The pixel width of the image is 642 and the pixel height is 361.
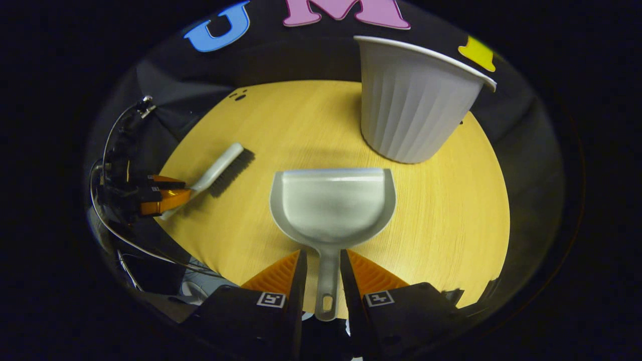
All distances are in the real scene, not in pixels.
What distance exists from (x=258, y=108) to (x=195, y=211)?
0.379 meters

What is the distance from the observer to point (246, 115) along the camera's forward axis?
413mm

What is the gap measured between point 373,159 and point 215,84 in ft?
2.389

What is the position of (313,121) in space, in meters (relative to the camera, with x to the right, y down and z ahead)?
(-0.013, -0.175, 0.363)

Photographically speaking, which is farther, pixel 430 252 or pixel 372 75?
pixel 430 252

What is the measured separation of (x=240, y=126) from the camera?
0.389 metres

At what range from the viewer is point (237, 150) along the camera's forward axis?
271mm

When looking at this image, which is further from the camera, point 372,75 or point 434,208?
point 434,208

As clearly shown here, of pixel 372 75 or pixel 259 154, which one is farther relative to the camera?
pixel 259 154

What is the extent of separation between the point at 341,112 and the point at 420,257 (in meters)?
0.399

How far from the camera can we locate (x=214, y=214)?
27.6 cm

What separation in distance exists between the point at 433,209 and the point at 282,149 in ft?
1.085

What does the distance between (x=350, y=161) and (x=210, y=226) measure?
1.051 feet

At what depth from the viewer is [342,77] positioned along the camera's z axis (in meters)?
0.423

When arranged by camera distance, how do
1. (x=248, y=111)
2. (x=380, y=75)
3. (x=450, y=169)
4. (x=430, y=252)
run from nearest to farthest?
(x=380, y=75)
(x=430, y=252)
(x=450, y=169)
(x=248, y=111)

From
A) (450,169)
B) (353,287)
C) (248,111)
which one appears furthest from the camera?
(248,111)

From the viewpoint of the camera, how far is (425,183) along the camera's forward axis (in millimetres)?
258

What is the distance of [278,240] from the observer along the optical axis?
24.1 cm

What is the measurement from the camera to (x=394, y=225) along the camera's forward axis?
231 millimetres

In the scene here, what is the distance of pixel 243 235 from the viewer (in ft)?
0.826

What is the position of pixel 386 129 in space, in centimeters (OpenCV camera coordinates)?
(10.2, -9.4, 21.1)

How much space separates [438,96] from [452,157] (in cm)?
25.0

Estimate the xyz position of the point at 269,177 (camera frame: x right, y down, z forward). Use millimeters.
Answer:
(-96, -15, 299)
